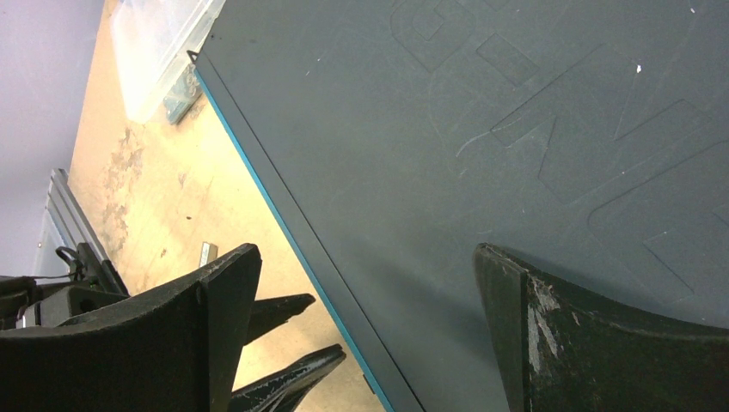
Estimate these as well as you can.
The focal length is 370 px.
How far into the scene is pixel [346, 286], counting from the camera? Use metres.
Approximately 0.201 m.
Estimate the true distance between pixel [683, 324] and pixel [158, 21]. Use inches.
Approximately 17.0 in.
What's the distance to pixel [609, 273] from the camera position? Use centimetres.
Approximately 13.3 cm.
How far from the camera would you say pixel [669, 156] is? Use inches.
Approximately 4.9 in.
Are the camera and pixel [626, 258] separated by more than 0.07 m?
Yes.
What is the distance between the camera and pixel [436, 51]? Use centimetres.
Approximately 17.8 cm.
